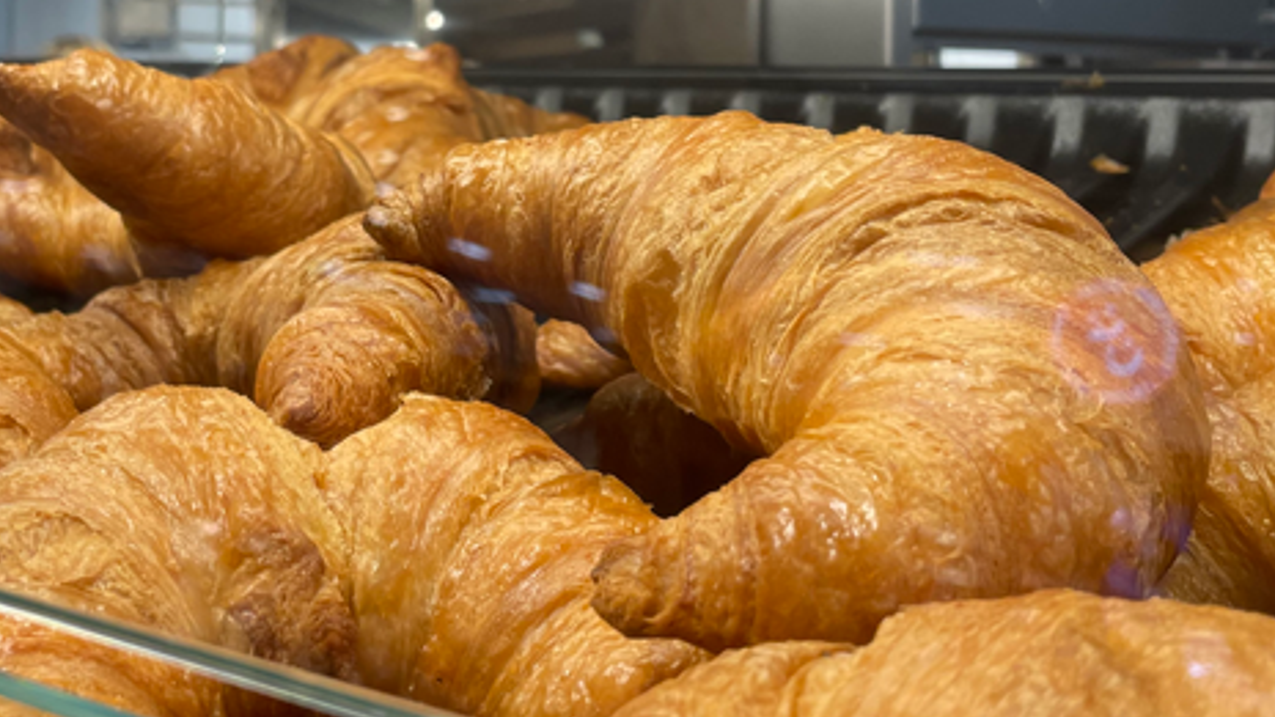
Q1. Looking at this photo, what's the depth of the golden brown croissant near x=847, y=361?
1) 0.331 meters
2) 0.469 meters
3) 0.233 meters
4) 0.165 meters
A1. 1

